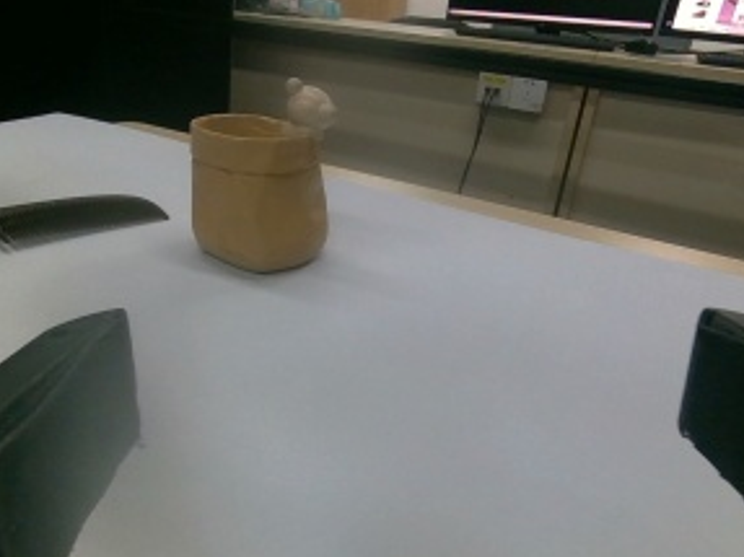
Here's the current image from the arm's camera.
Looking at the tan cup, how wide is it? Answer: 7.5 cm.
Tell me the distance from the viewpoint to the tan cup. Answer: 31.4 cm.
